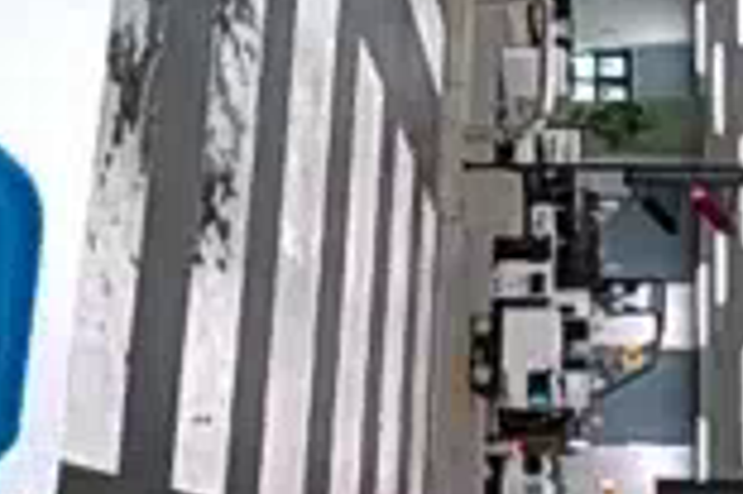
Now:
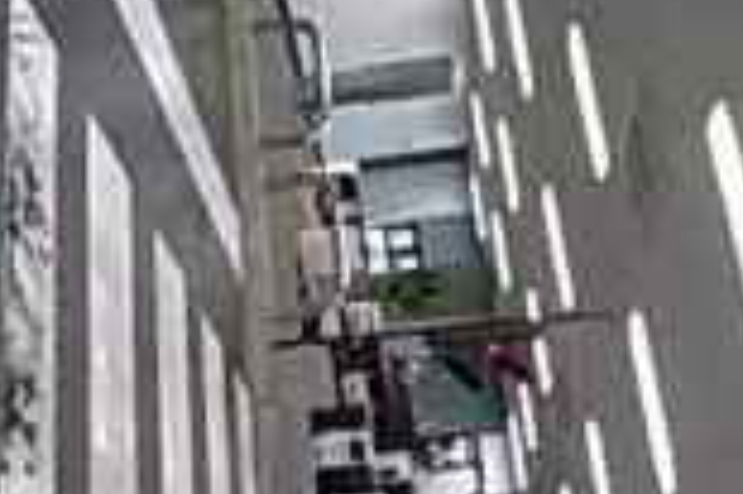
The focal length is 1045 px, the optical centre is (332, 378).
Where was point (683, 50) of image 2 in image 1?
out of view
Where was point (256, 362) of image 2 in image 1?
[446, 181]
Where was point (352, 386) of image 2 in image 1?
[540, 217]
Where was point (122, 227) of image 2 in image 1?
[328, 29]
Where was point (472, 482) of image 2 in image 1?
[650, 329]
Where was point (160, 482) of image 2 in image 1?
[340, 291]
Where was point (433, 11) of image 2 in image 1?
out of view
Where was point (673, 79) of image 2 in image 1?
out of view
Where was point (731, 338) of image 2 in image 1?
out of view
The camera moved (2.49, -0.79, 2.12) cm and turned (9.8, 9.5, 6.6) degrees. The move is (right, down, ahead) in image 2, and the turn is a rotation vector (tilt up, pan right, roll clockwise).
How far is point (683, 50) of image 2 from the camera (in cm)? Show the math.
Same point in image 1: out of view, so can't triangulate
Depth by eye ≈ 551.8 cm
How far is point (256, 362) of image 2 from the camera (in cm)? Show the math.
Same point in image 1: (446, 181)
Lens distortion: small
Without the rotation = (446, 181) rotated by (-9.8, -9.5, -6.6) degrees = (259, 361)
Parallax in x = 259 − 256 = 3 px, too small to triangulate
Depth by eye ≈ 712.1 cm
